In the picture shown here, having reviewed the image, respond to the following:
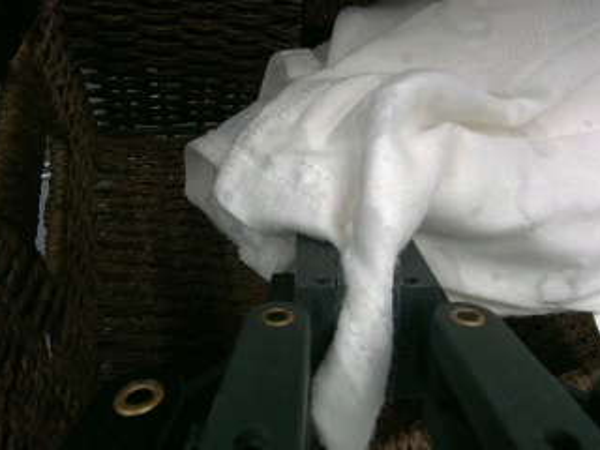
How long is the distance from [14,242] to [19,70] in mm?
76

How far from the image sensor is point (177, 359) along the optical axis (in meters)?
0.22

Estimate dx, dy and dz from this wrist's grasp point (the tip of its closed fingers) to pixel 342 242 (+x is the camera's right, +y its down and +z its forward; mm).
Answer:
(-3, -3, -21)

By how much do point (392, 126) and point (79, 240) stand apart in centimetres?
18.1

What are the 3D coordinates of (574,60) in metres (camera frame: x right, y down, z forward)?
(0.075, -0.045, 0.108)

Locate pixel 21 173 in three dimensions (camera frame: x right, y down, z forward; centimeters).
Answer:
(-9.5, -1.8, 14.1)

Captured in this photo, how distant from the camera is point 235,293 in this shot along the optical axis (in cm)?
24.6

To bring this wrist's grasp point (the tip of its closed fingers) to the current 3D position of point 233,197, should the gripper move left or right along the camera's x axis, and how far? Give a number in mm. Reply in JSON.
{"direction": "left", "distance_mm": 29}

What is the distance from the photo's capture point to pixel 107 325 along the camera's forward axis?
8.70 inches

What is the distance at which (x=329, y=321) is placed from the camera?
8.2cm

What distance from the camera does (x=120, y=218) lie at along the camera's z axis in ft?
0.86

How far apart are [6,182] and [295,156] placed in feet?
0.32

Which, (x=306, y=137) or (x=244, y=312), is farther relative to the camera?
(x=244, y=312)

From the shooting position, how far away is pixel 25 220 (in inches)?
5.41

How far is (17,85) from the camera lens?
0.15 metres

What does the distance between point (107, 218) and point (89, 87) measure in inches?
3.61

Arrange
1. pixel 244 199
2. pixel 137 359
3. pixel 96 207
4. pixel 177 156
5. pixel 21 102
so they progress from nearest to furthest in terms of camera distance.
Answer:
pixel 244 199 → pixel 21 102 → pixel 137 359 → pixel 96 207 → pixel 177 156

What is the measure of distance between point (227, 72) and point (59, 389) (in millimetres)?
222

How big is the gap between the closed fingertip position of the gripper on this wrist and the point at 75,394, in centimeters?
12.9

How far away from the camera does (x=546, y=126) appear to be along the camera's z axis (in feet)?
0.34

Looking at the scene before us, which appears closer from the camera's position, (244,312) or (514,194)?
(514,194)

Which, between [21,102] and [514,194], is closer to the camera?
[514,194]

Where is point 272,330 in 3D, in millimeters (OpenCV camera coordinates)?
(-4, 17, 67)

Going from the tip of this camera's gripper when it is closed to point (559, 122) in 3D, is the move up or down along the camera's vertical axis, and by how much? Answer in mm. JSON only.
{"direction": "up", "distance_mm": 34}

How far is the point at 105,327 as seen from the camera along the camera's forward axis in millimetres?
220

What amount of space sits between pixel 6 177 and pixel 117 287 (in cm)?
11.6

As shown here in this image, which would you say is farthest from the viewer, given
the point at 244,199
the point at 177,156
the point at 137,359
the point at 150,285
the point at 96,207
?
the point at 177,156
